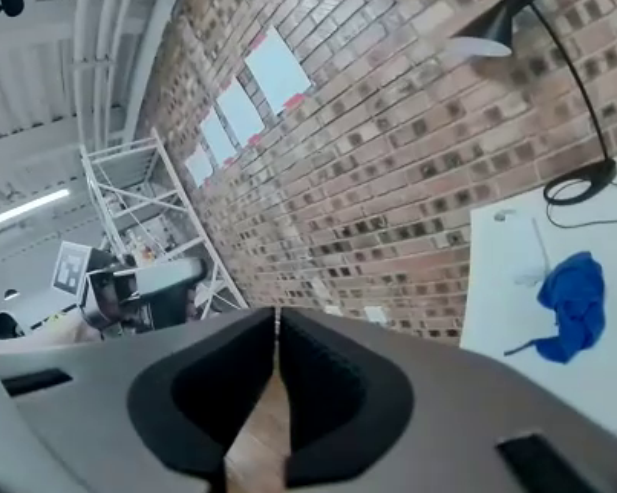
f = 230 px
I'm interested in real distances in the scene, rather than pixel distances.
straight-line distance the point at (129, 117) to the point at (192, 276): 2634 millimeters
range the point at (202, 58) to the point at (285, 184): 796 millimeters
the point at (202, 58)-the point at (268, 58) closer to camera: The point at (268, 58)
